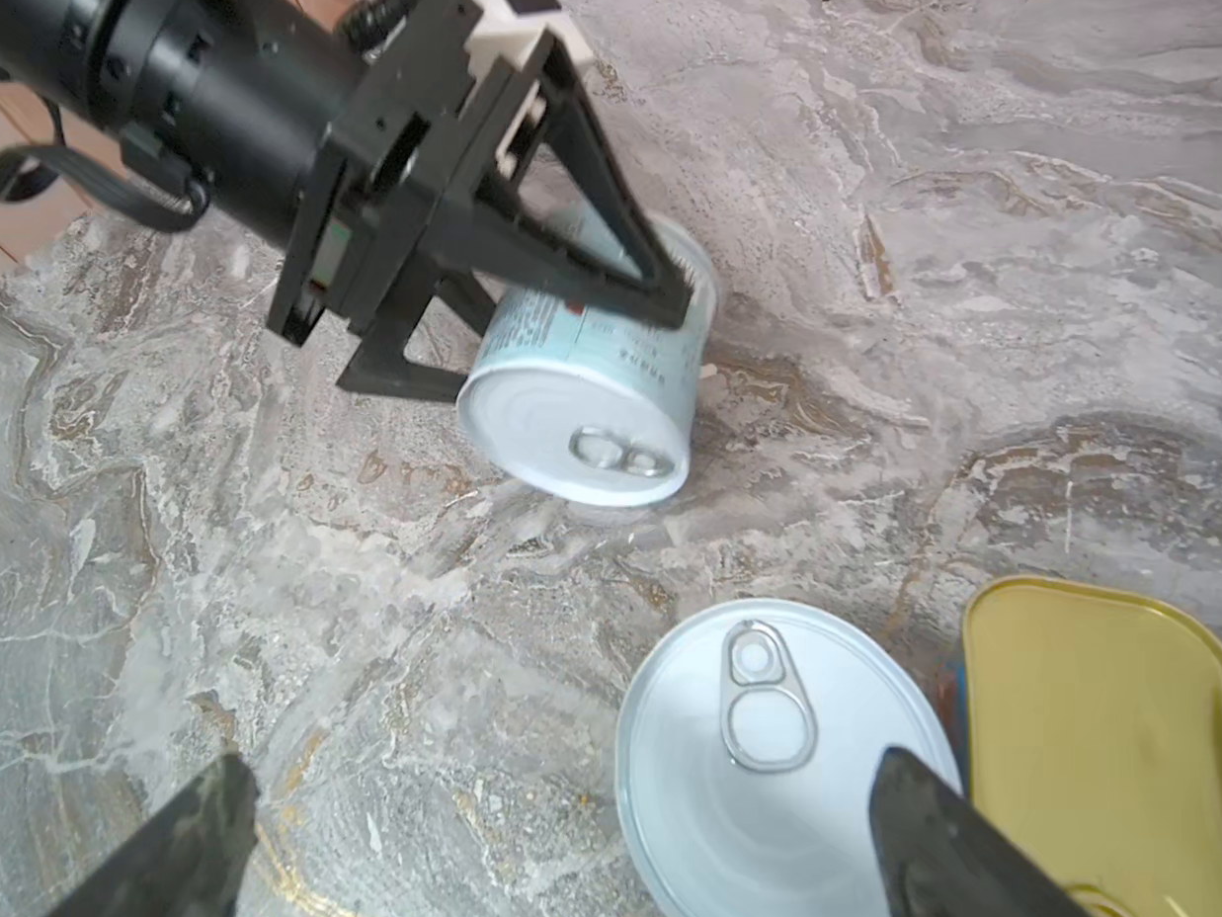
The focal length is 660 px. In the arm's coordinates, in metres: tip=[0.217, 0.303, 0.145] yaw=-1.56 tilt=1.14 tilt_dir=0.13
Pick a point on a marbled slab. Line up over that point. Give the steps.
Marbled slab: at (999, 147)
Going straight down, the gripper lands at: (629, 846)
Error right in the picture ≈ 0.194 m
Error up in the picture ≈ 0.268 m
Picture right, in the arm's axes = (cos(yaw), sin(yaw)) = (cos(-1.56), sin(-1.56)) = (0.011, -1.000)
Picture up, in the arm's axes = (-sin(yaw), cos(yaw)) = (1.000, 0.011)
Move = error right × picture right + error up × picture up = 0.194 × (0.011, -1.000) + 0.268 × (1.000, 0.011) = (0.270, -0.191) m
Goal = tip + move = (0.217, 0.303) + (0.270, -0.191) = (0.487, 0.112) m
Length of the move = √(0.270² + (-0.191)²) = 0.331 m
Already lined up (within 0.02 m)? 0.331 ≥ 0.02, so no
